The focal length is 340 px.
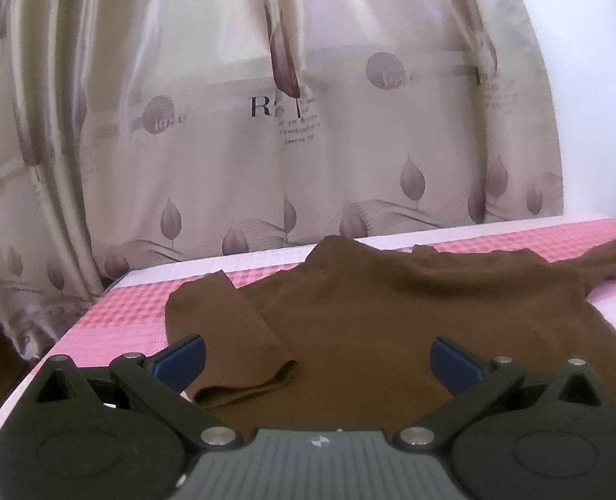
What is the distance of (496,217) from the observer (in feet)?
2.163

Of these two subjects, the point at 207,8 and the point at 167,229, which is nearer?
the point at 207,8

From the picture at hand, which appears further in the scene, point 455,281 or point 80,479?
point 455,281

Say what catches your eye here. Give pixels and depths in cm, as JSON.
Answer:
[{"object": "satin curtain", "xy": [277, 112], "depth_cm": 56.7}]

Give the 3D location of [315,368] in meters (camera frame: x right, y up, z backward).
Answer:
(0.007, -0.120, -0.327)

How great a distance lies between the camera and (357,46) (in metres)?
0.560

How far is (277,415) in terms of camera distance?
0.273 metres

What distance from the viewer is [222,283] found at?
482mm

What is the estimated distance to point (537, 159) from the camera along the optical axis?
2.043 feet

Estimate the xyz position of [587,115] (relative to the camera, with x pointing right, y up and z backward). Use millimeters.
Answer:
(704, 349, -584)

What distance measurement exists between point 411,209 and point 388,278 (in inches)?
10.88

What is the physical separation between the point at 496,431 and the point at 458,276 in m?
0.402

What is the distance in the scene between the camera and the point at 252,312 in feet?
1.359

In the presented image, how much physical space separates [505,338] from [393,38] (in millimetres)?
568

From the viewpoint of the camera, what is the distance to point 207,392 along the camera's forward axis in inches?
11.77

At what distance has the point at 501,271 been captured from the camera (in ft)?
1.330

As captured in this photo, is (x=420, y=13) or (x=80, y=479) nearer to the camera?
(x=80, y=479)

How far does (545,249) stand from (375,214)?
35.0 cm
